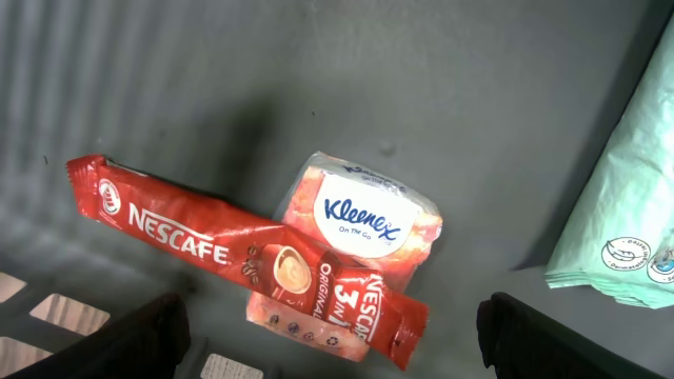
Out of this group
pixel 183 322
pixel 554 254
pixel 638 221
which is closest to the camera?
pixel 183 322

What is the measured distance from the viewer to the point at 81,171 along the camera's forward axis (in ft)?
0.459

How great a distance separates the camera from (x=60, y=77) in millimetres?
134

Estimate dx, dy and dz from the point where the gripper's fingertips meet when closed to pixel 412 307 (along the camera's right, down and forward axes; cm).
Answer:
(2.4, 0.4, 1.3)

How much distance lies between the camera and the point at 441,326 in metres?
0.166

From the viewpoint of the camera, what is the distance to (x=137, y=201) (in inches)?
5.30

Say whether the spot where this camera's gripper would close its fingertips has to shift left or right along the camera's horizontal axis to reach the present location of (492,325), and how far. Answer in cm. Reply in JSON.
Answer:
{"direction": "right", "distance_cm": 4.3}

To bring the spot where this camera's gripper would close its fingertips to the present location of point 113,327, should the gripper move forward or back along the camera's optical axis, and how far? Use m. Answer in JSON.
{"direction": "back", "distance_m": 0.025}

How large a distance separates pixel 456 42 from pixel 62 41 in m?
0.150

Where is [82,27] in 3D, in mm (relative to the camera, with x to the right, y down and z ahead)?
(-97, -62, 128)

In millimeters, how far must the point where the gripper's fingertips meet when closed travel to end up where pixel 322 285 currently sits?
24

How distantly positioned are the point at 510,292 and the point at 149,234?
160mm

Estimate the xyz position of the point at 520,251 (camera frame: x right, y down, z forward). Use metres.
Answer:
(0.081, 0.027, 0.151)

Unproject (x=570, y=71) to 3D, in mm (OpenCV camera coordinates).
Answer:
(86, -44, 126)

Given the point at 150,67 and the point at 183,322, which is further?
the point at 150,67

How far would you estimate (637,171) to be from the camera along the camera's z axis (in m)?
0.115

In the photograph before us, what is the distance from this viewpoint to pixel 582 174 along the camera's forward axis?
0.138m

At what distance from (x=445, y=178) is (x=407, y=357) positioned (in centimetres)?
7.1

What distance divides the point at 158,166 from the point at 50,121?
0.156 feet

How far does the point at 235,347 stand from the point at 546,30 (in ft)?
0.609

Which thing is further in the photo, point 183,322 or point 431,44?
point 431,44

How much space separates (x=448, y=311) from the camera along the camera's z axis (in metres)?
0.163

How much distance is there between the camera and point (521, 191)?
5.60 inches

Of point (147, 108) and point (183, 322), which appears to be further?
point (147, 108)

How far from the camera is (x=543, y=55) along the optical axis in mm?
125

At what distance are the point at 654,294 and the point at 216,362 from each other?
7.10 inches

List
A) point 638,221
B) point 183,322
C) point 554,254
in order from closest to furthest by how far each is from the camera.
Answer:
point 183,322 → point 638,221 → point 554,254
